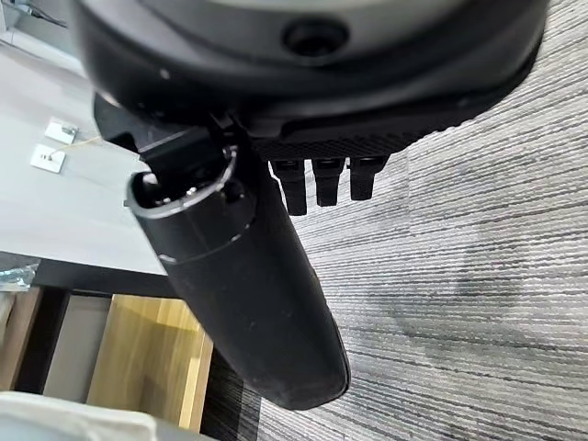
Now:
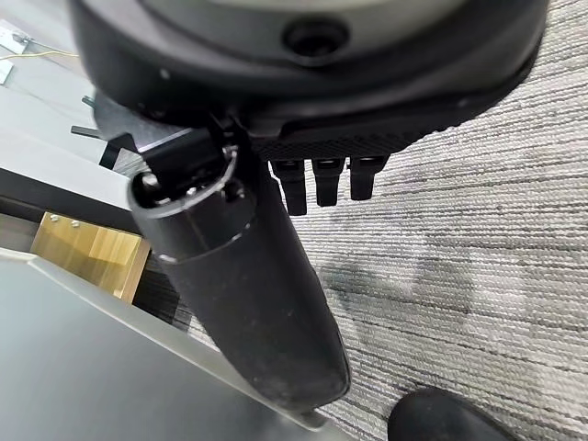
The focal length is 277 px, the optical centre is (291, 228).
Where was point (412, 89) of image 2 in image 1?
on the gripper
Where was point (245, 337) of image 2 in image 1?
on the gripper
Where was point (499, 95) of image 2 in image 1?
on the gripper
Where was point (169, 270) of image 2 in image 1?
on the gripper
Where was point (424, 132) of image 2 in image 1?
on the gripper
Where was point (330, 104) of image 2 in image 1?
on the gripper
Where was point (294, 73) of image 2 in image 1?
on the gripper
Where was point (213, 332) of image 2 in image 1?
on the gripper
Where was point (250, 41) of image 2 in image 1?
on the gripper
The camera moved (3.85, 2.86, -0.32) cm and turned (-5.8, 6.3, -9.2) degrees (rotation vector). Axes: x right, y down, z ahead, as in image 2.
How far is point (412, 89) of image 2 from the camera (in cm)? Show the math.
In image 1: it moves with the camera, so can't triangulate
Estimated depth ~ 4.7 cm
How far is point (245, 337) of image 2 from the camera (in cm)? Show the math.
In image 1: it moves with the camera, so can't triangulate
Estimated depth ~ 8.3 cm
